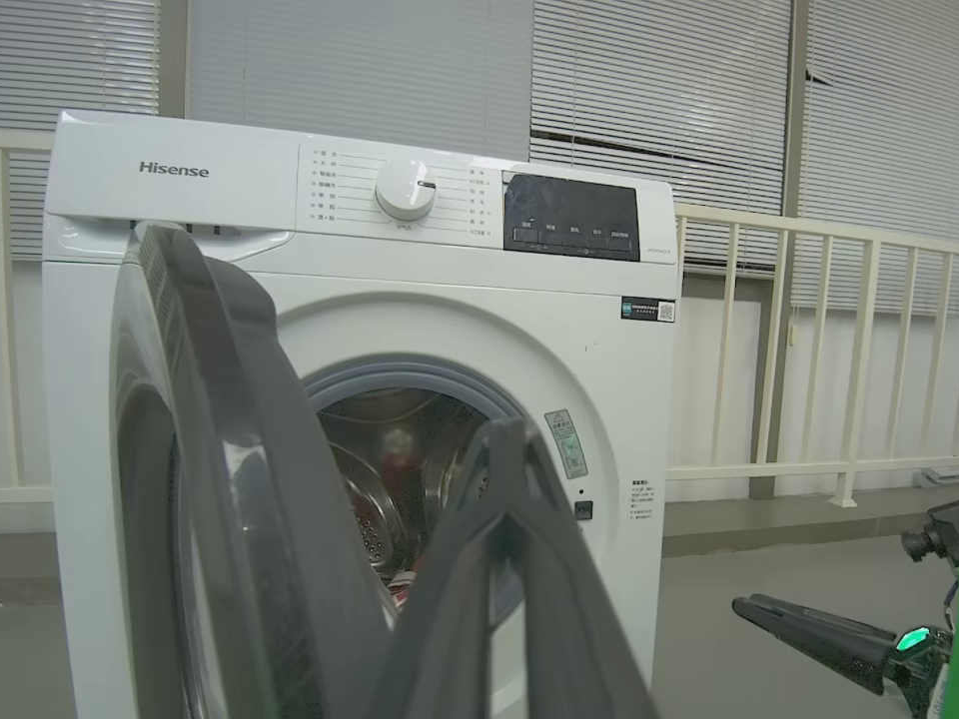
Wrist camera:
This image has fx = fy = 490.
Input: What's the minimum gripper opening that fits around the control panel? Use m.
Output: 0.081
